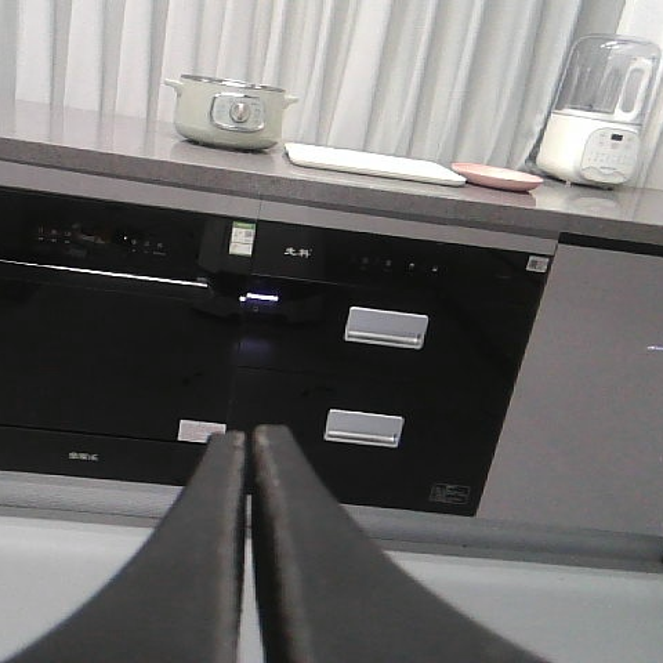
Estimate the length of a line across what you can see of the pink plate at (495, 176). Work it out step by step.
True size ≈ 18.0 cm
Opposite edges: (454, 170), (539, 184)
Size in the image = √((539 − 454)² + (184 − 170)²) = 86 px
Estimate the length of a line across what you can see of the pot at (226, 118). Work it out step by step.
True size ≈ 13.1 cm
Opposite edges: (223, 145), (232, 81)
Size in the image = √((232 − 223)² + (145 − 81)²) = 65 px
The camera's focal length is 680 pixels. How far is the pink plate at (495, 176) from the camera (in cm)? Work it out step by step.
Distance from the camera = focal length × true size ÷ size in the image = 680 × 18.0 ÷ 86 = 142.3 cm
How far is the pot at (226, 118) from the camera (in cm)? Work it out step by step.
Distance from the camera = focal length × true size ÷ size in the image = 680 × 13.1 ÷ 65 = 137.0 cm
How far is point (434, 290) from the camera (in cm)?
137.4
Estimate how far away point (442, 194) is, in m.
1.33
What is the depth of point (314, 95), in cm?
182.1
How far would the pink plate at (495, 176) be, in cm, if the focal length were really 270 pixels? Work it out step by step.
Distance from the camera = focal length × true size ÷ size in the image = 270 × 18.0 ÷ 86 = 56.5 cm
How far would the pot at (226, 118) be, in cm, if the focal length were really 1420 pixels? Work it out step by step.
Distance from the camera = focal length × true size ÷ size in the image = 1420 × 13.1 ÷ 65 = 286.2 cm
